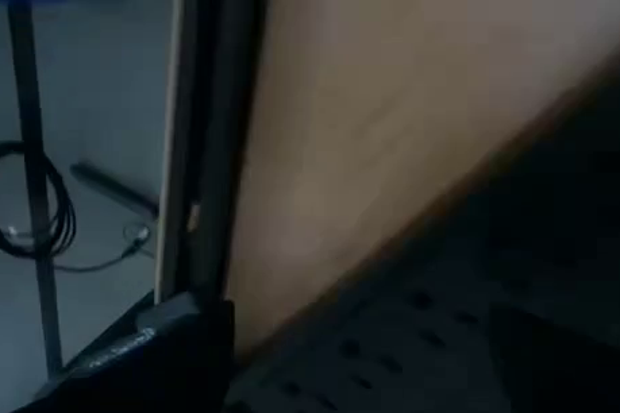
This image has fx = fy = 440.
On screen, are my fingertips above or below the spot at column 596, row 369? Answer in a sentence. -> In the image, the fingertips are above the spot at column 596, row 369.
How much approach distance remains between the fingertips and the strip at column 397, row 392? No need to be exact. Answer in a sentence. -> The forward offset of the strip at column 397, row 392 from the gripper's fingertips along the tool axis is 4 centimetres.
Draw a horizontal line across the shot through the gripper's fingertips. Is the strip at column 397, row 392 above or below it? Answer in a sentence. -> The strip at column 397, row 392 appears below the gripper's fingertips in the shot.
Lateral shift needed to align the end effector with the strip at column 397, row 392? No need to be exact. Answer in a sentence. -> To line the gripper up with the strip at column 397, row 392, it needs to move 2 centimetres to the right.
